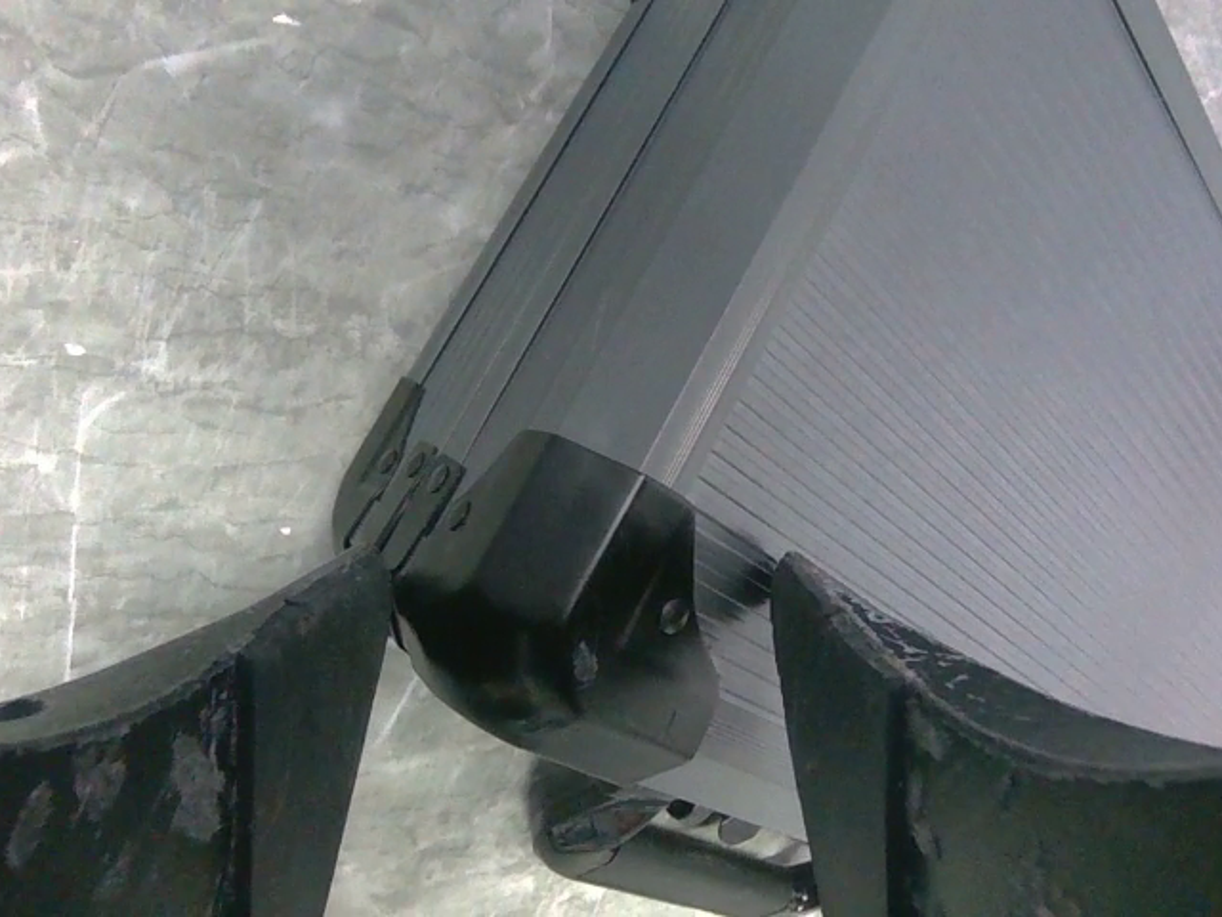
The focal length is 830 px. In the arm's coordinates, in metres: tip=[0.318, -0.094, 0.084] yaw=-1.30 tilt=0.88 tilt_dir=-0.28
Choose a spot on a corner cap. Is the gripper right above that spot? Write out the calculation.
Corner cap: pixel (568, 593)
Where the gripper would land: (579, 560)
Error right in the picture: about -0.014 m
Error up in the picture: about 0.002 m
Picture right, in the arm's axes = (cos(yaw), sin(yaw)) = (cos(-1.30), sin(-1.30)) = (0.267, -0.964)
Picture up, in the arm's axes = (-sin(yaw), cos(yaw)) = (0.964, 0.267)
Move = error right * picture right + error up * picture up = -0.014 * (0.267, -0.964) + 0.002 * (0.964, 0.267) = (-0.002, 0.014) m
Goal = tip + move = (0.318, -0.094) + (-0.002, 0.014) = (0.316, -0.080) m
Length of the move = sqrt((-0.002)^2 + 0.014^2) = 0.014 m
Lined up (within 0.02 m)? 0.014 < 0.02, so yes
